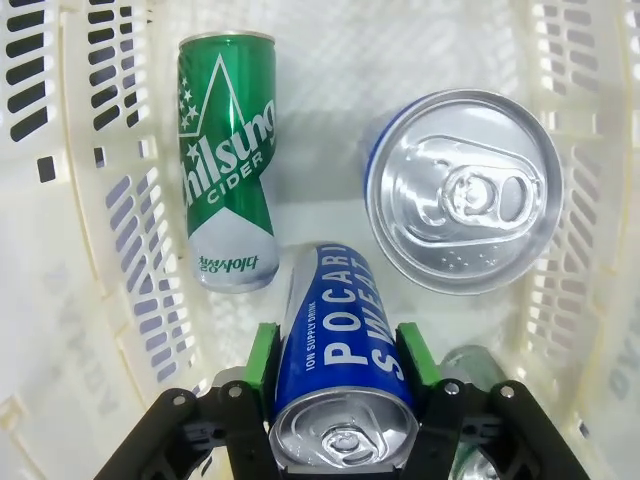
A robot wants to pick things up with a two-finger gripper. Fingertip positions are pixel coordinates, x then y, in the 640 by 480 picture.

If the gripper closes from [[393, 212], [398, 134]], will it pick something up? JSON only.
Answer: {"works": false, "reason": "too_narrow"}

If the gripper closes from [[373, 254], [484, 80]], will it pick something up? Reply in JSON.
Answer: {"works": true}

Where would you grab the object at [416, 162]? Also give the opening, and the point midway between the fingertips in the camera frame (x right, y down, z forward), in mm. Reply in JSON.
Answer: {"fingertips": [[387, 274], [498, 77]], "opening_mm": 76, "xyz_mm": [40, -22, 109]}

